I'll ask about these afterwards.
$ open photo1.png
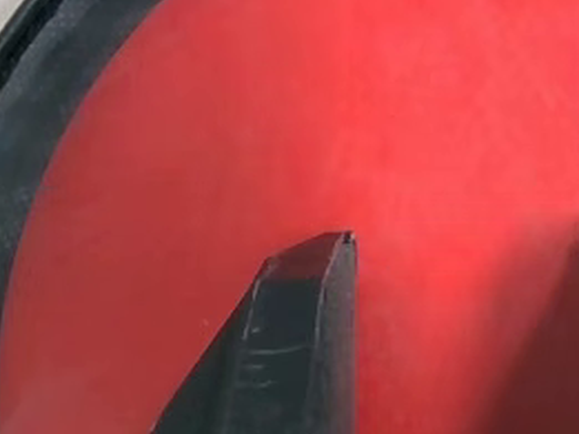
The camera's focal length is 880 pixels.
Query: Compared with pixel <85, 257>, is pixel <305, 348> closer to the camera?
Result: Yes.
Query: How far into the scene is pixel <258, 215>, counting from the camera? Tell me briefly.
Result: Roughly 10.7 cm from the viewpoint.
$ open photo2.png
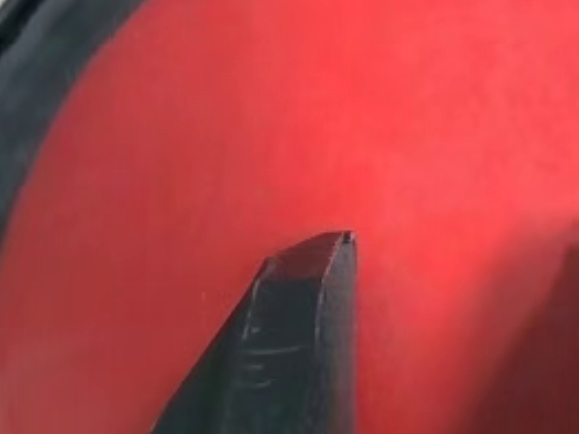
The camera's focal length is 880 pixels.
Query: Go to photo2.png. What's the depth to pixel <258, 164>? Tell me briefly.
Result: About 10.8 cm from the camera.
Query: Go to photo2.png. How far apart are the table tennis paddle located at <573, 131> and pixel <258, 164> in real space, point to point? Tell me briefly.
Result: Somewhere around 3.9 cm.
